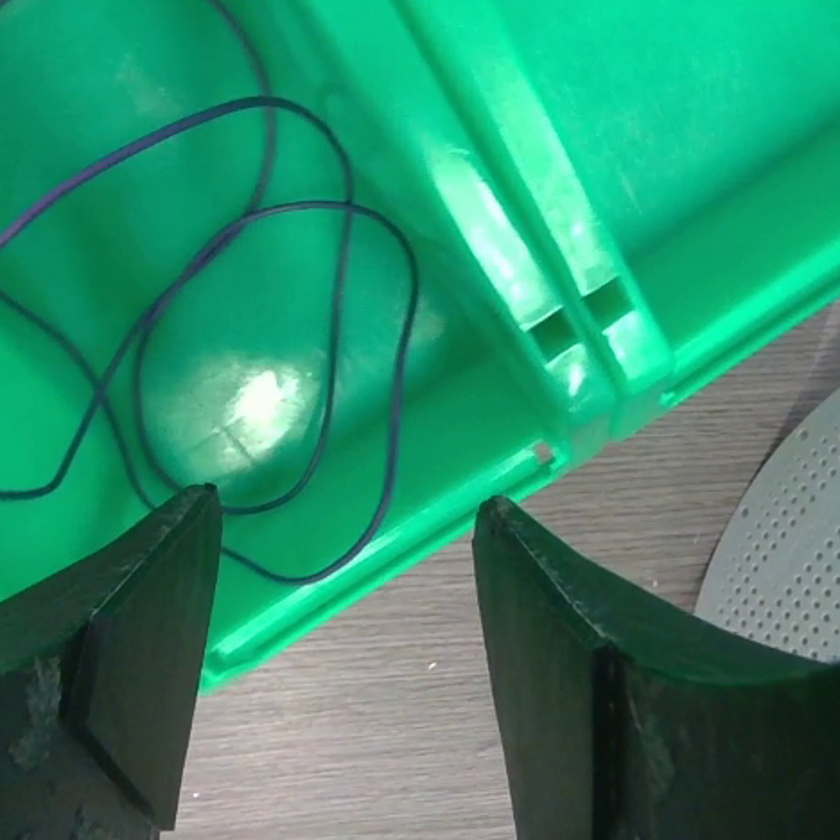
(1) Is the green bin @ column 508, row 214 on the gripper's right or left side?
Solution: right
